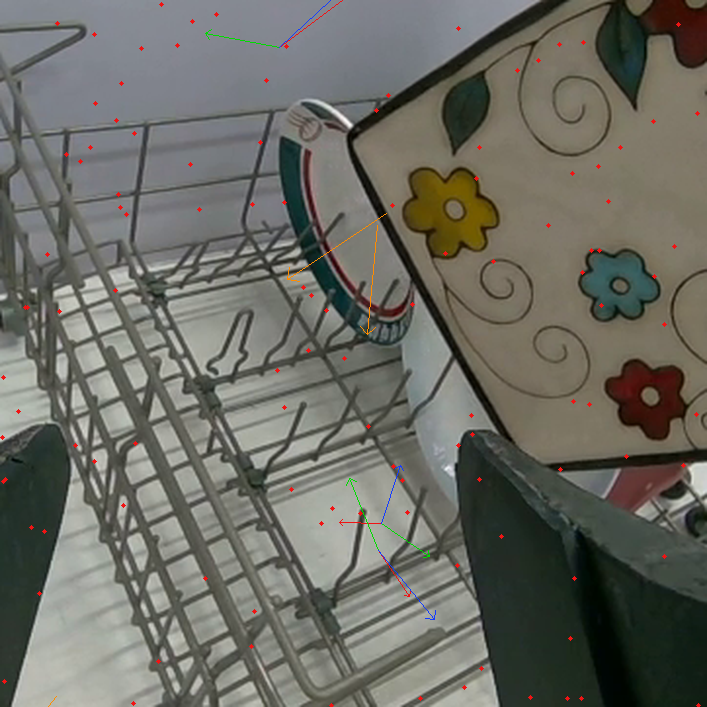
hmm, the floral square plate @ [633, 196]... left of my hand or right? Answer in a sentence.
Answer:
The lateral correction needed for the floral square plate @ [633, 196] is to the right.
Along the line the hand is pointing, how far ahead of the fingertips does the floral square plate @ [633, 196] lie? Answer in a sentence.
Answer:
Ignoring sideways offset, the floral square plate @ [633, 196] is ahead of the fingertips along the approach axis by 17 centimetres.
